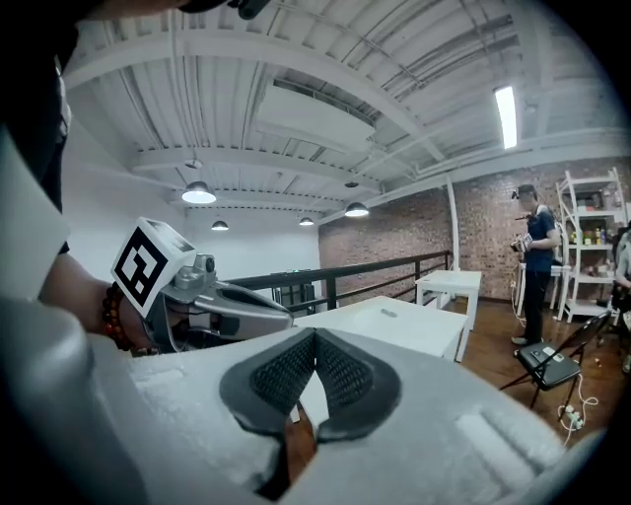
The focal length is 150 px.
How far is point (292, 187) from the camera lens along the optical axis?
13.888 ft

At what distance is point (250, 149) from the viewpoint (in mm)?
2294

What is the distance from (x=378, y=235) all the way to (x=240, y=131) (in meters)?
4.209

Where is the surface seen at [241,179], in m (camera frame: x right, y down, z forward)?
(-1.951, -1.913, 3.333)

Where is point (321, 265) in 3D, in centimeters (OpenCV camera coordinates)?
(21.7, 59.9, 747.4)

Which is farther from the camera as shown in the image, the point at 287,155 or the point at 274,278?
the point at 287,155

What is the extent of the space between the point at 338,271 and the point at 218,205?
572.2cm

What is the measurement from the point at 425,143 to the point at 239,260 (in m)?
6.566

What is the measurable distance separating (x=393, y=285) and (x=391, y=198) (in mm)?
2435

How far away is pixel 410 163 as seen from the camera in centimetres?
274.1

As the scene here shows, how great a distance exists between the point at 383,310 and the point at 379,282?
3.970m

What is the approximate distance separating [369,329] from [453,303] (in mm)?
2902

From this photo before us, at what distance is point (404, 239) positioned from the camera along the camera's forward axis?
3564mm

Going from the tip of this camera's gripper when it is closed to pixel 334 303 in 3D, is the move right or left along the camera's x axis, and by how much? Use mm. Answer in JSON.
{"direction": "right", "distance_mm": 142}

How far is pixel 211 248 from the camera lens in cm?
505.8

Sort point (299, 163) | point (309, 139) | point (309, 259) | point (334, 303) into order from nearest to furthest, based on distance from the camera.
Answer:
1. point (334, 303)
2. point (309, 139)
3. point (299, 163)
4. point (309, 259)

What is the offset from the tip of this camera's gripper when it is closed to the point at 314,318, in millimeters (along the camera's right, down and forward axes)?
(-13, 299, 675)

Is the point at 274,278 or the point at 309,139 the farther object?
the point at 309,139

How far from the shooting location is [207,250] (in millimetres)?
4984

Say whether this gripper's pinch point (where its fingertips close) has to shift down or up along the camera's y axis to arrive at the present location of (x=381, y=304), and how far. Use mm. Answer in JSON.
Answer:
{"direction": "down", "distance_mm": 271}

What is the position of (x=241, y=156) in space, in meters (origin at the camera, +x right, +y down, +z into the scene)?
(-1.370, -1.750, 2.223)

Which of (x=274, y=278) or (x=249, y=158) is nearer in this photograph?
(x=274, y=278)

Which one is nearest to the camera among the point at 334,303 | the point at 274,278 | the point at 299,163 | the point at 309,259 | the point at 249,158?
the point at 274,278

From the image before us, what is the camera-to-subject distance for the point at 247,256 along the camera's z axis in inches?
227.50

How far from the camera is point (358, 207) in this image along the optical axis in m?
3.075

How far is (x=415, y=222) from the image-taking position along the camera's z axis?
3255 millimetres

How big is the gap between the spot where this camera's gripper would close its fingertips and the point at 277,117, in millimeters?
2138
